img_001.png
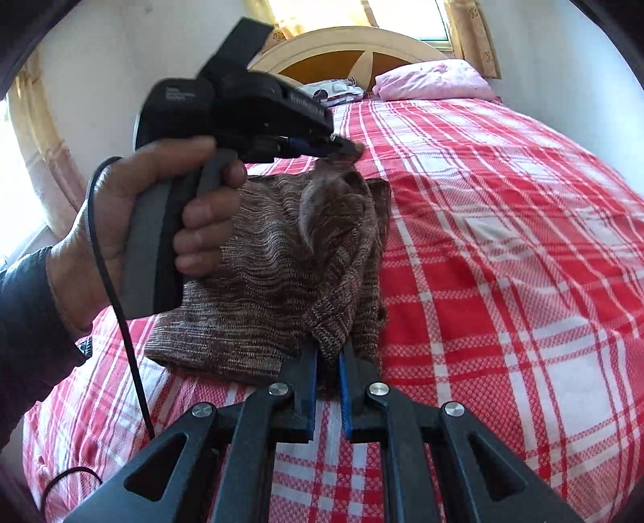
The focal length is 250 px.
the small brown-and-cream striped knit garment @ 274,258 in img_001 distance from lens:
6.9 inches
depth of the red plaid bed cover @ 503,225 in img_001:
7.1 inches
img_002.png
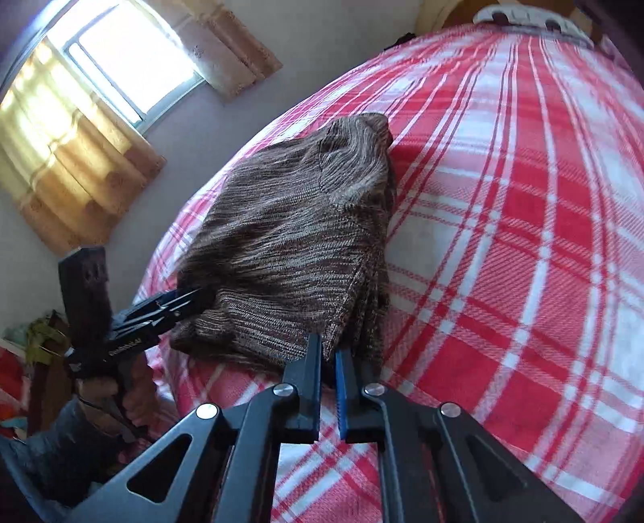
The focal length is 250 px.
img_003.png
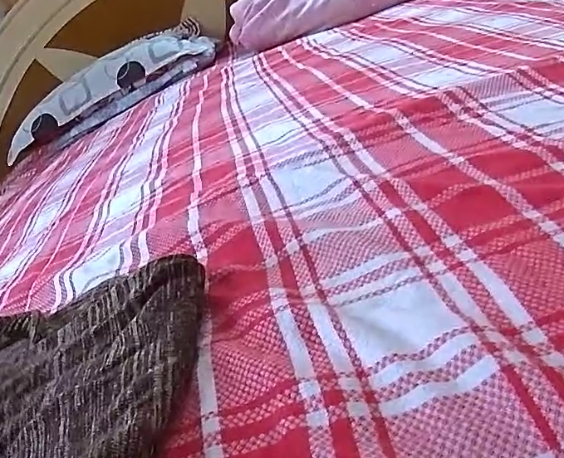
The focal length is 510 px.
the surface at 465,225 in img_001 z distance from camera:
7.6 inches
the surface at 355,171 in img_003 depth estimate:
12.6 inches
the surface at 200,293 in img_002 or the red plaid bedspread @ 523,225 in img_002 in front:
the red plaid bedspread @ 523,225 in img_002
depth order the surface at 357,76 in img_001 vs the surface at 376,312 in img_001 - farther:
the surface at 357,76 in img_001
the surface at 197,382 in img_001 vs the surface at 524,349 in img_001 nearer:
the surface at 524,349 in img_001
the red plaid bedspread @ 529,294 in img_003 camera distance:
6.6 inches
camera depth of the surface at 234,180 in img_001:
4.7 inches
